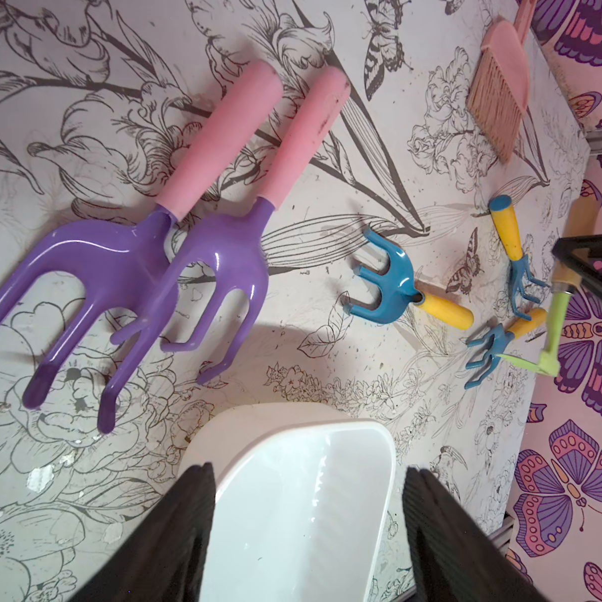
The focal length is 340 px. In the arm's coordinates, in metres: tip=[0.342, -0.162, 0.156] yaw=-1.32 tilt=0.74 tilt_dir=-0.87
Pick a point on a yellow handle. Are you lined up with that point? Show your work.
Yellow handle: at (503, 211)
Where the gripper would land if lowered straight down: (161, 351)
Gap right in the picture ≈ 0.390 m
Gap up in the picture ≈ 0.090 m
Picture right, in the arm's axes = (cos(yaw), sin(yaw)) = (cos(-1.32), sin(-1.32)) = (0.248, -0.969)
Picture up, in the arm's axes = (-sin(yaw), cos(yaw)) = (0.969, 0.248)
Move = gap right * picture right + gap up * picture up = 0.390 * (0.248, -0.969) + 0.090 * (0.969, 0.248) = (0.184, -0.356) m
Target = tip + move = (0.342, -0.162) + (0.184, -0.356) = (0.526, -0.518) m
Distance to move = sqrt(0.184^2 + (-0.356)^2) = 0.401 m
Lined up (within 0.02 m)? 0.401 >= 0.02, so no
